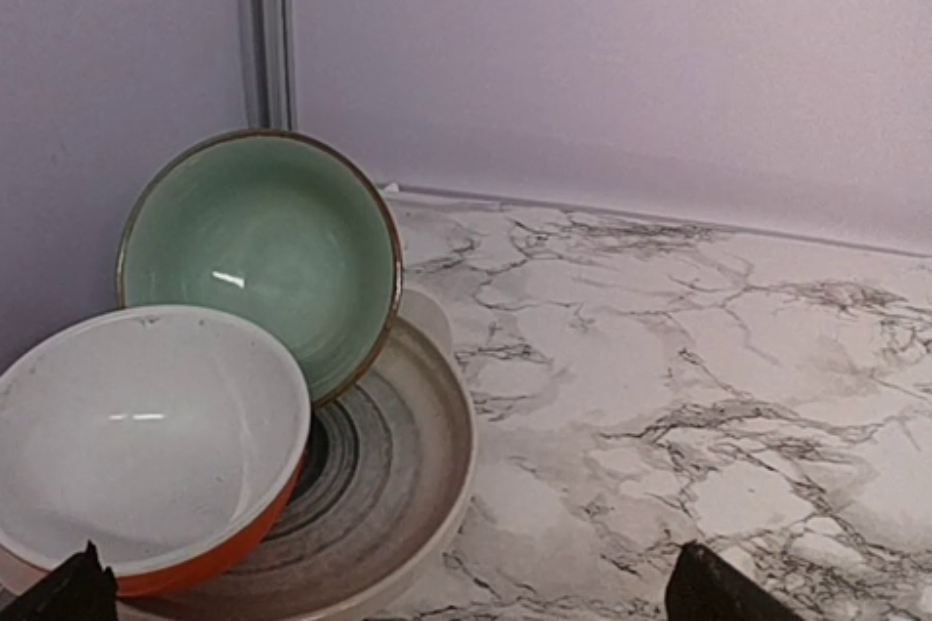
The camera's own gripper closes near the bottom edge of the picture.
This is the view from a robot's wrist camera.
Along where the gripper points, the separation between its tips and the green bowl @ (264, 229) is 0.20 metres.
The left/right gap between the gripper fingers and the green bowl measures 0.05 metres left.
